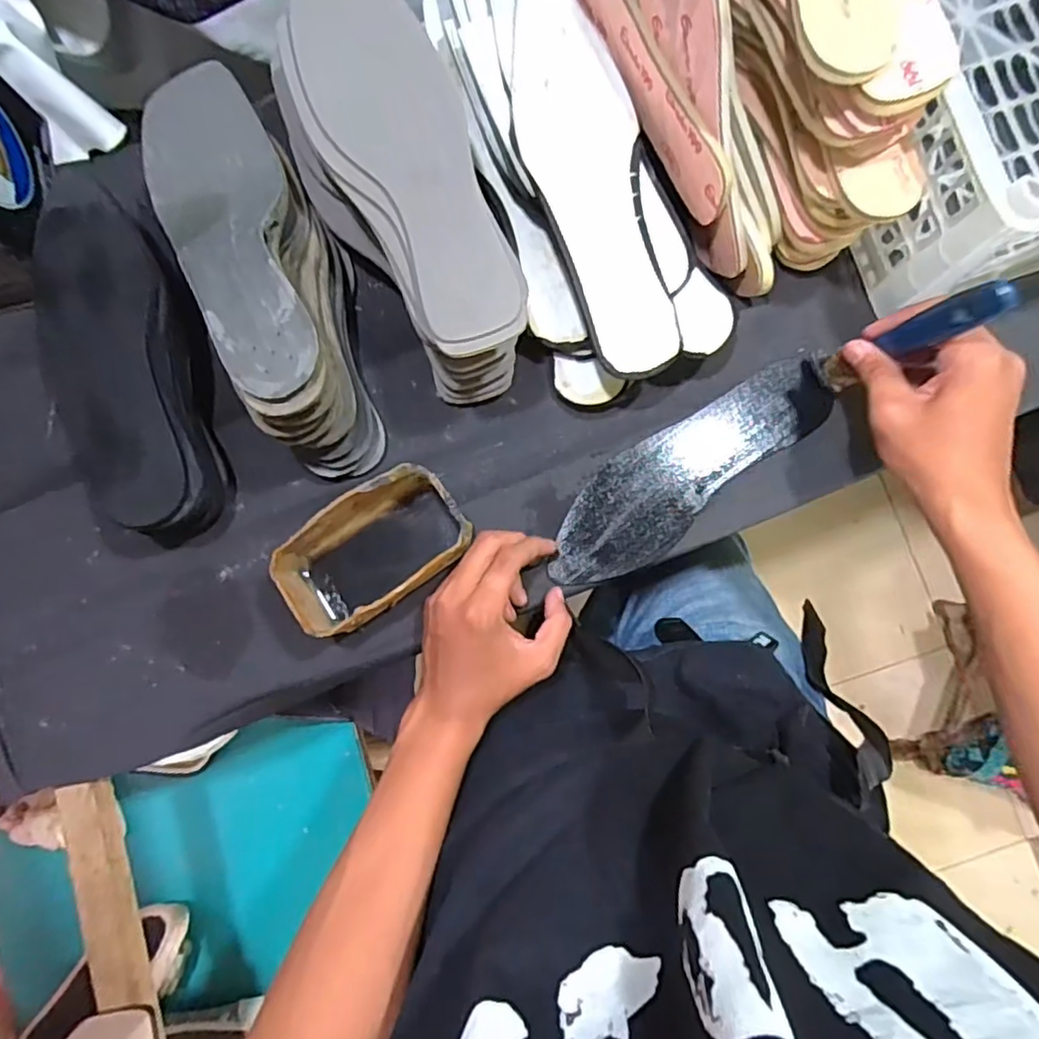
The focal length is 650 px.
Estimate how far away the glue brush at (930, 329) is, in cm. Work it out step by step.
Edges: (820, 380), (1016, 288)
Real size parallel to the image plane ≈ 13.5 cm
Size in the image = √((1016 - 820)² + (380 - 288)²) = 217 px
Distance = focal length × real size / size in the image = 650 × 13.5 / 217 = 40.4 cm
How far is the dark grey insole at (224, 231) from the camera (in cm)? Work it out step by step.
Edges: (168, 80), (304, 385)
Real size parallel to the image plane ≈ 20.9 cm
Size in the image = √((304 - 168)² + (385 - 80)²) = 334 px
Distance = focal length × real size / size in the image = 650 × 20.9 / 334 = 40.7 cm
